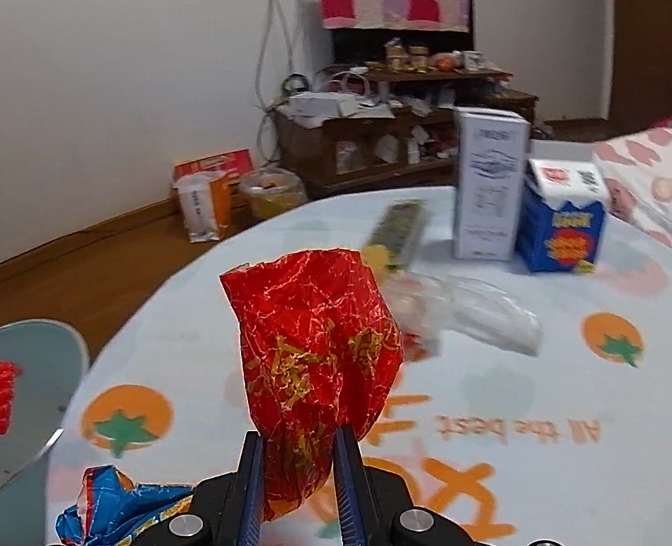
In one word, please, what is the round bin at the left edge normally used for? Trash
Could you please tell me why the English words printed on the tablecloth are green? The English words on the tablecloth are actually orange or brownish, not green.
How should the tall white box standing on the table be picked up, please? Grip its sides gently, keeping it upright.
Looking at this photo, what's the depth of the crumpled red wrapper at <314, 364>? 10.8 cm
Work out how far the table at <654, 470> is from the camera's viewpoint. 18.7 cm
